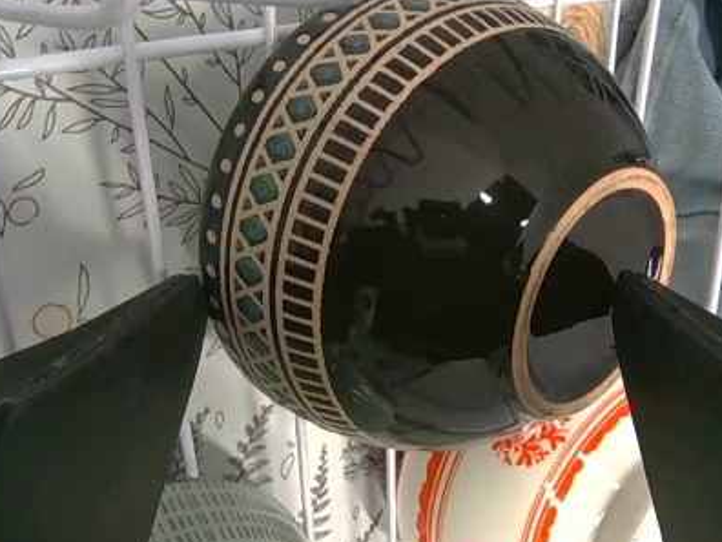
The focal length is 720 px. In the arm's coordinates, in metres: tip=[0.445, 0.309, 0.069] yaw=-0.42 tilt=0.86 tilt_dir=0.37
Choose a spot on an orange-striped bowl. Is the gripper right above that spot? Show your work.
Orange-striped bowl: pixel (535, 517)
Where the gripper would land: (406, 288)
Error right in the image ~ 0.044 m
Error up in the image ~ -0.082 m
Image right, in the arm's axes = (cos(yaw), sin(yaw)) = (cos(-0.42), sin(-0.42)) = (0.913, -0.408)
Image up, in the arm's axes = (-sin(yaw), cos(yaw)) = (0.408, 0.913)
Move = error right * image right + error up * image up = 0.044 * (0.913, -0.408) + (-0.082) * (0.408, 0.913) = (0.007, -0.093) m
Target = tip + move = (0.445, 0.309) + (0.007, -0.093) = (0.452, 0.216) m
Length of the move = sqrt(0.007**2 + (-0.093)**2) = 0.093 m
Lined up (within 0.02 m)? 0.093 >= 0.02, so no
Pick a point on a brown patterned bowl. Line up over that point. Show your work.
Brown patterned bowl: pixel (434, 192)
Where the gripper would land: (406, 288)
Error right in the image ~ -0.013 m, ignoring height (the point only appears right of the landing spot because of the viewpoint)
Error up in the image ~ 0.029 m
Image right, in the arm's axes = (cos(yaw), sin(yaw)) = (cos(-0.42), sin(-0.42)) = (0.913, -0.408)
Image up, in the arm's axes = (-sin(yaw), cos(yaw)) = (0.408, 0.913)
Move = error right * image right + error up * image up = -0.013 * (0.913, -0.408) + 0.029 * (0.408, 0.913) = (0.000, 0.032) m
Target = tip + move = (0.445, 0.309) + (0.000, 0.032) = (0.445, 0.341) m
Length of the move = sqrt(0.000**2 + 0.032**2) = 0.032 m
Lined up already (within 0.02 m)? 0.032 >= 0.02, so no
